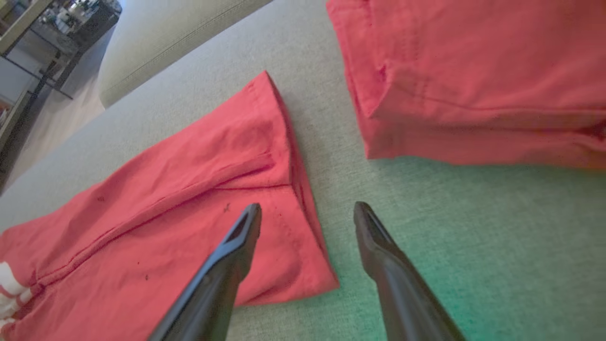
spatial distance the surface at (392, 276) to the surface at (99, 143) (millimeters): 358
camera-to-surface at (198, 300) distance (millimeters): 63
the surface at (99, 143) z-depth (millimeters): 279
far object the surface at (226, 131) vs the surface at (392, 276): surface at (226, 131)
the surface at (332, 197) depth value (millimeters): 133
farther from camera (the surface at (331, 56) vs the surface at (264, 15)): surface at (264, 15)
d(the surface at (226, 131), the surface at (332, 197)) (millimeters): 84
